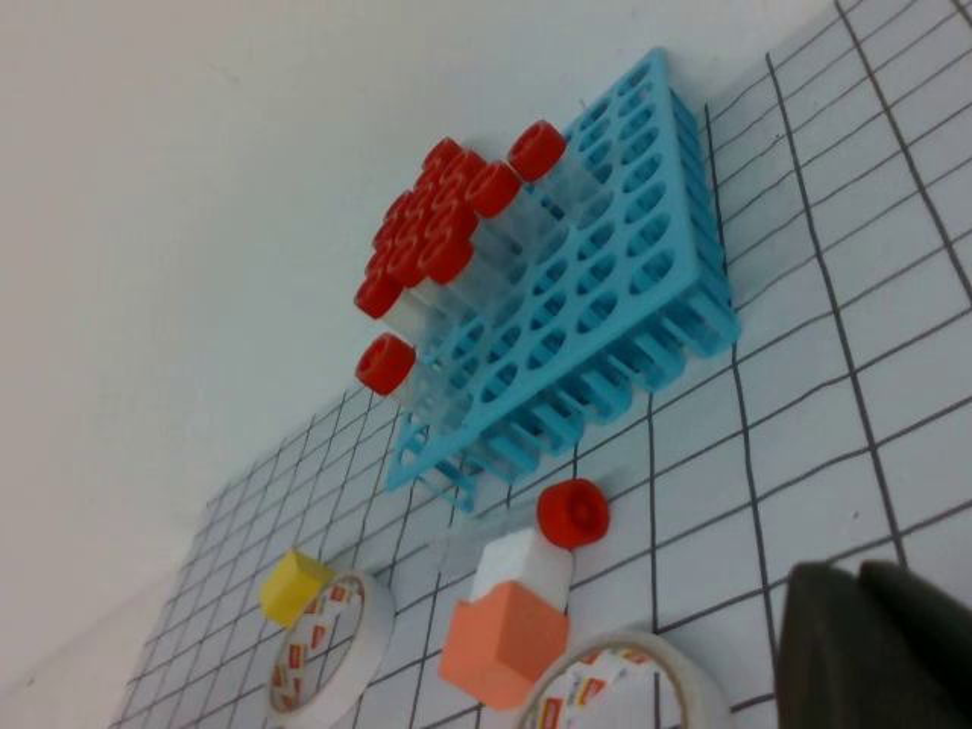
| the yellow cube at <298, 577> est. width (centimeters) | 2.9 |
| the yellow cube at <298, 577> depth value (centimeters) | 54.8 |
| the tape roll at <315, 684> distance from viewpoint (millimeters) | 516 |
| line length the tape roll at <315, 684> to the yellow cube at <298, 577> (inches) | 2.5 |
